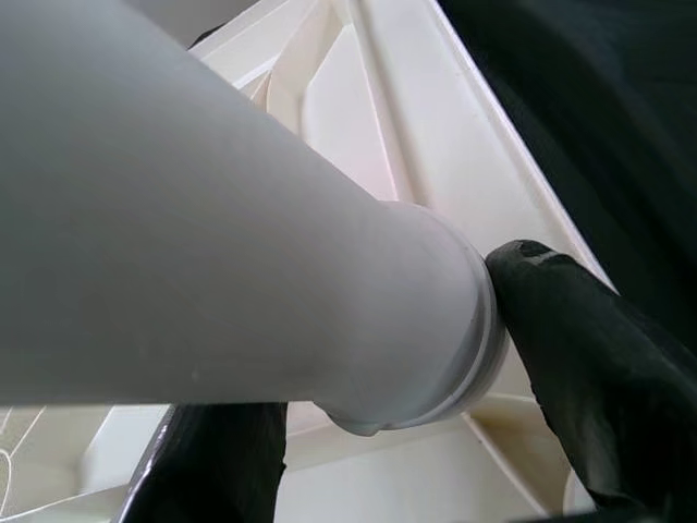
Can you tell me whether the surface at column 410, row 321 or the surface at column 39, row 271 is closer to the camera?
the surface at column 39, row 271
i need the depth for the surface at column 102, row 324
2 in
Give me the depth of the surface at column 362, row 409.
3 in
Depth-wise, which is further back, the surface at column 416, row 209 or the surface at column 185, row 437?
the surface at column 416, row 209
